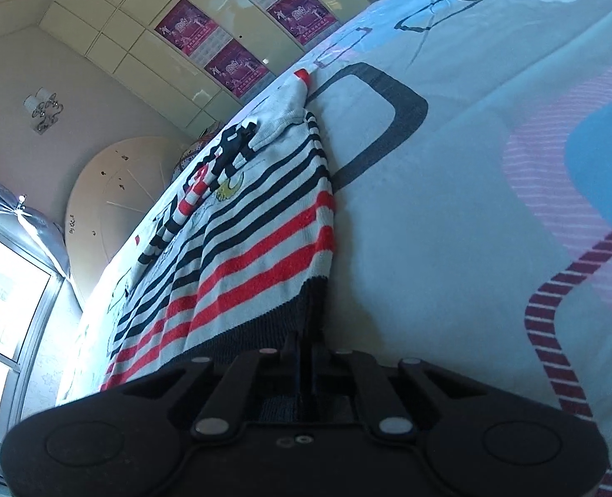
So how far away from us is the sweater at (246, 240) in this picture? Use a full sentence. The image puts the sweater at (246, 240) at a depth of 26 centimeters.
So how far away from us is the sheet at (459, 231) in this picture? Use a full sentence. The image puts the sheet at (459, 231) at a depth of 13 centimeters.
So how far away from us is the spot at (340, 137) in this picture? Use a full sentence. The image puts the spot at (340, 137) at a depth of 26 centimeters.
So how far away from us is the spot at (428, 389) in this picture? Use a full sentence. The image puts the spot at (428, 389) at a depth of 7 centimeters.
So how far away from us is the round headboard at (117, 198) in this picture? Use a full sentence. The image puts the round headboard at (117, 198) at a depth of 164 centimeters.
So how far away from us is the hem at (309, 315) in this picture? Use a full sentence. The image puts the hem at (309, 315) at a depth of 15 centimeters.
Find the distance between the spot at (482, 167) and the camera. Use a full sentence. From the viewpoint of this photo, the spot at (482, 167) is 14 centimeters away.
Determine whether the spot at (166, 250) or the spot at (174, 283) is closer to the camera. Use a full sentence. From the camera's viewpoint, the closer of the spot at (166, 250) and the spot at (174, 283) is the spot at (174, 283).
